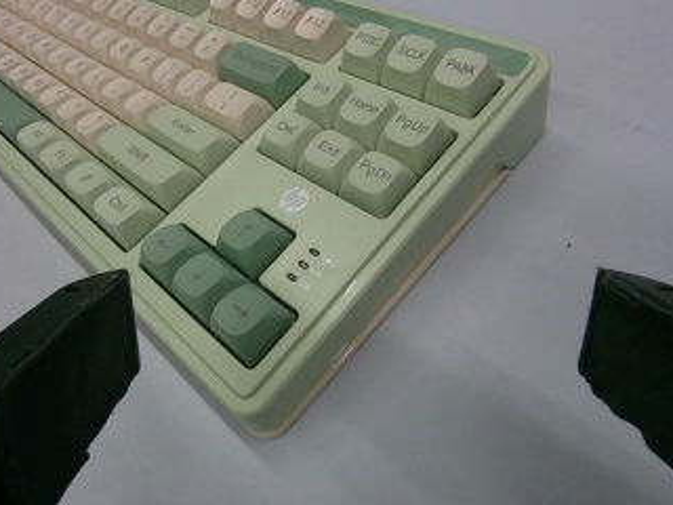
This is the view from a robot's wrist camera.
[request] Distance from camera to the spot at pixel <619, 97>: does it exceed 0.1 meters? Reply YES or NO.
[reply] YES.
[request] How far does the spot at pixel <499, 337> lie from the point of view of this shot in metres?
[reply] 0.136
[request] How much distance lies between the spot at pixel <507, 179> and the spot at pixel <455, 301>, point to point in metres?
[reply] 0.054
